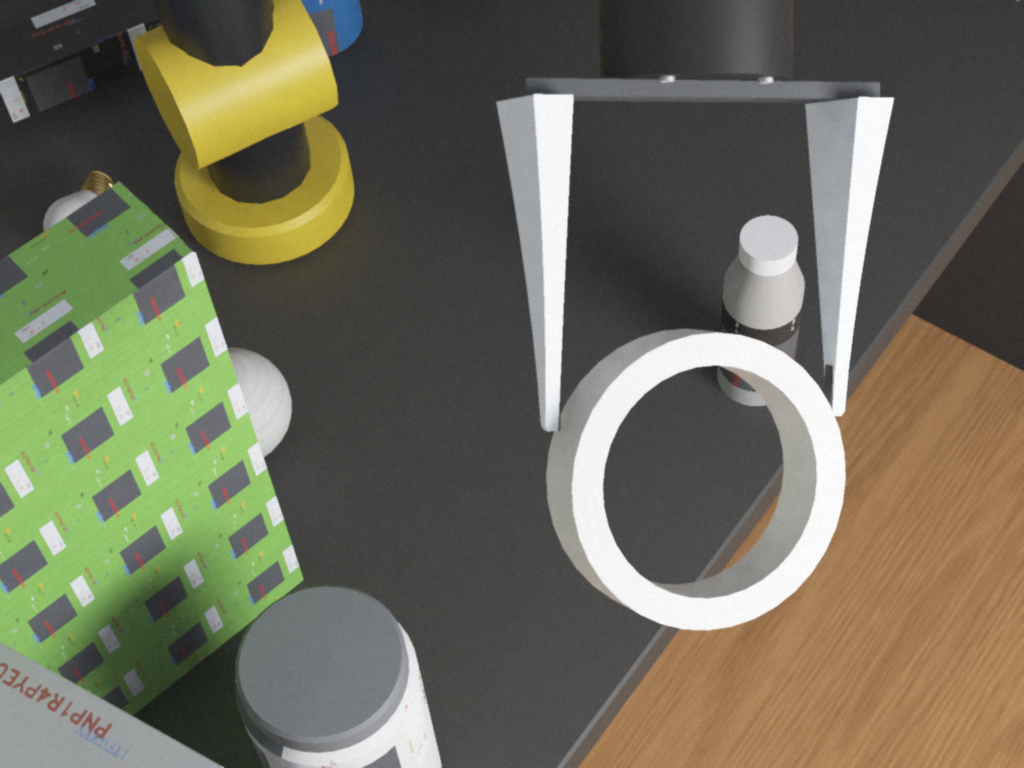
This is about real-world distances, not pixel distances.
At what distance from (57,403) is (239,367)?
25.2cm

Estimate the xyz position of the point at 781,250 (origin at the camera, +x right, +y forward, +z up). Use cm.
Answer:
(14.0, 92.9, 6.9)

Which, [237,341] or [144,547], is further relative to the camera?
[237,341]

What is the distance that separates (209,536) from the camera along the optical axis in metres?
0.885

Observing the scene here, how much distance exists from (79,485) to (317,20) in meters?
0.476

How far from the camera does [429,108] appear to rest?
1.169 metres

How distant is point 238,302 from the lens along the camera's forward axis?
1.091m

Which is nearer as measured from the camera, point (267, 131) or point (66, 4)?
point (267, 131)

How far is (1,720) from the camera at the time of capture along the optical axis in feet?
2.343

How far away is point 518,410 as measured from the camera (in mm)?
1036

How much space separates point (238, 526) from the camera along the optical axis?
2.948ft

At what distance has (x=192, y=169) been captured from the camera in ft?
3.627

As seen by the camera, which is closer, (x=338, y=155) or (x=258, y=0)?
(x=258, y=0)

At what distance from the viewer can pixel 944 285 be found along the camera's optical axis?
1.750m

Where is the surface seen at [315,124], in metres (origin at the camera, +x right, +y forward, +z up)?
(-0.123, 1.120, 0.162)

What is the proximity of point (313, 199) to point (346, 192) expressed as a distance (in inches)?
1.09

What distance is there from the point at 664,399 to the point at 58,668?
37.4 cm
